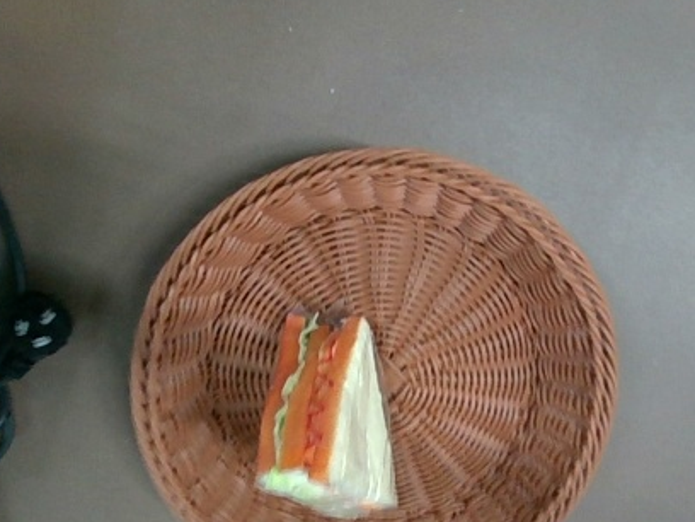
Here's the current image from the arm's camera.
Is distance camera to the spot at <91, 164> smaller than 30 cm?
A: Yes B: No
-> B
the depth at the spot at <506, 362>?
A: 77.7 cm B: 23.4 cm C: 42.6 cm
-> C
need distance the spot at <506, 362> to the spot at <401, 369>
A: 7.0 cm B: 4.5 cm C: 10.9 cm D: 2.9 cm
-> A
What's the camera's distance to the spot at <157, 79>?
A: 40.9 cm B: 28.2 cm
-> A
